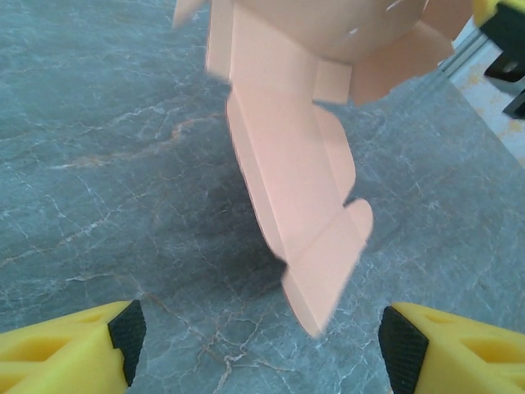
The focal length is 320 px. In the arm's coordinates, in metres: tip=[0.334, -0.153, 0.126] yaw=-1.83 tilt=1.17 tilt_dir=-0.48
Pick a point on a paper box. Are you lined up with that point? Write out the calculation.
Paper box: pixel (408, 38)
Spot straight below the gripper: (170, 378)
Offset right in the image ≈ 0.115 m
Offset up in the image ≈ 0.221 m
Image right, in the arm's axes = (cos(yaw), sin(yaw)) = (cos(-1.83), sin(-1.83)) = (-0.256, -0.967)
Image up, in the arm's axes = (-sin(yaw), cos(yaw)) = (0.967, -0.256)
Move = offset right * image right + offset up * image up = 0.115 * (-0.256, -0.967) + 0.221 * (0.967, -0.256) = (0.184, -0.168) m
Goal = tip + move = (0.334, -0.153) + (0.184, -0.168) = (0.518, -0.321) m
Length of the move = sqrt(0.184^2 + (-0.168)^2) = 0.249 m
Lined up (within 0.02 m)? 0.249 >= 0.02, so no
